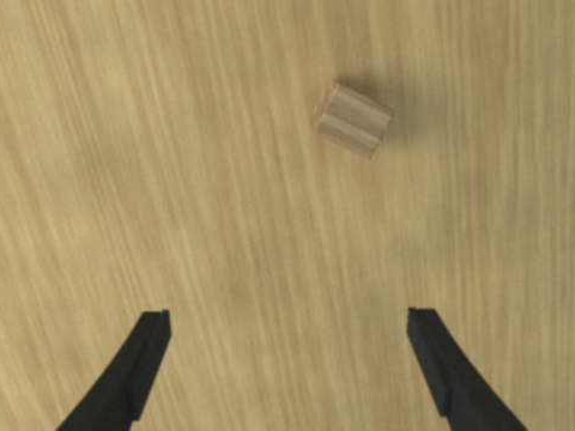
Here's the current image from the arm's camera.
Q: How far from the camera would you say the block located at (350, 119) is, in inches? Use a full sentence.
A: From the look of it, the block located at (350, 119) is 8.8 inches from the camera.
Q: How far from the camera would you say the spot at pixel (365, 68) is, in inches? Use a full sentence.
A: From the look of it, the spot at pixel (365, 68) is 9.8 inches from the camera.
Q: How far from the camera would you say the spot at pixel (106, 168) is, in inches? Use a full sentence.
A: From the look of it, the spot at pixel (106, 168) is 10.3 inches from the camera.
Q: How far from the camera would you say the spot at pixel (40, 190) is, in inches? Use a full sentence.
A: From the look of it, the spot at pixel (40, 190) is 10.4 inches from the camera.
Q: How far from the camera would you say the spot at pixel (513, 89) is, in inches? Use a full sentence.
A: From the look of it, the spot at pixel (513, 89) is 10.1 inches from the camera.
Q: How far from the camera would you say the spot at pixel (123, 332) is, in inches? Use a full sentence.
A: From the look of it, the spot at pixel (123, 332) is 11.5 inches from the camera.
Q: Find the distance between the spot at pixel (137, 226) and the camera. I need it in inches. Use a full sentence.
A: Looking through the camera, the spot at pixel (137, 226) is about 10.7 inches away.
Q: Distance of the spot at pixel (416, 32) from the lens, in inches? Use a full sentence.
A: From the lens, the spot at pixel (416, 32) is about 9.6 inches away.
